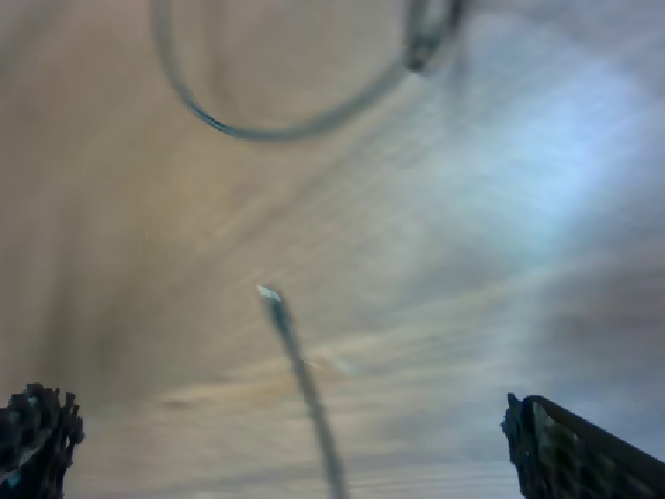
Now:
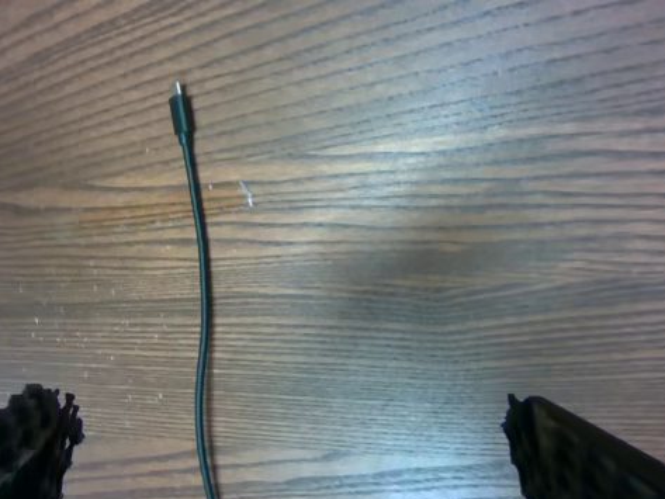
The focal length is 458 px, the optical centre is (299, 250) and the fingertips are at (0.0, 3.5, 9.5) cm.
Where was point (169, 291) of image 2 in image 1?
[296, 457]
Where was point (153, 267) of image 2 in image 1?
[281, 440]
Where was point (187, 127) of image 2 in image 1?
[279, 318]
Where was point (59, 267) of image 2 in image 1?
[211, 448]
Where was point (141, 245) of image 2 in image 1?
[269, 422]
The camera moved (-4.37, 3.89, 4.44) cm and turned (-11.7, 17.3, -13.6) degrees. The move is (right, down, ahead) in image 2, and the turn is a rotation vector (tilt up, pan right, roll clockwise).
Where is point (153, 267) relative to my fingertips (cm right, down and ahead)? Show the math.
Same point in image 1: (281, 440)
Lens distortion: small
With the camera's turn undone = (281, 440) rotated by (11.7, -17.3, 13.6) degrees = (108, 321)
Disparity in y = 321 - 267 = 54 px
Pixels from centre = 321 - 250 = 71 px
Depth = (focal length × move down - pixels from centre × move ahead) / disparity = (458 × 3.89 - 71 × 4.44) / 54 = (1781.62 - 315.24) / 54 = 1466.38 / 54 = 27.2 cm
Right of the camera = (x - centre x) × depth / focal length = (153 - 299) × 27.2 / 458 = -8.7 cm
Down from the camera = (y - centre y) × depth / focal length = (267 - 250) × 27.2 / 458 = 1.0 cm
Offset = (right, down, depth) - fingertips = (-8.7, 1.0, 27.2) - (0.0, 3.5, 9.5) = (-8.7, -2.5, 17.7) cm
Is that point where the fingertips would close? no
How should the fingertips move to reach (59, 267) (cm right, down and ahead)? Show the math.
Same point in image 1: (211, 448)
Lens distortion: small
With the camera's turn undone = (211, 448) rotated by (11.7, -17.3, 13.6) degrees = (28, 318)
Disparity in y = 318 - 267 = 51 px
Pixels from centre = 318 - 250 = 68 px
Depth = (focal length × move down - pixels from centre × move ahead) / disparity = (458 × 3.89 - 68 × 4.44) / 51 = (1781.62 - 301.92) / 51 = 1479.7 / 51 = 29.0 cm
Right of the camera = (x - centre x) × depth / focal length = (59 - 299) × 29.0 / 458 = -15.2 cm
Down from the camera = (y - centre y) × depth / focal length = (267 - 250) × 29.0 / 458 = 1.1 cm
Offset = (right, down, depth) - fingertips = (-15.2, 1.1, 29.0) - (0.0, 3.5, 9.5) = (-15.2, -2.4, 19.5) cm
Is that point where the fingertips would close? no
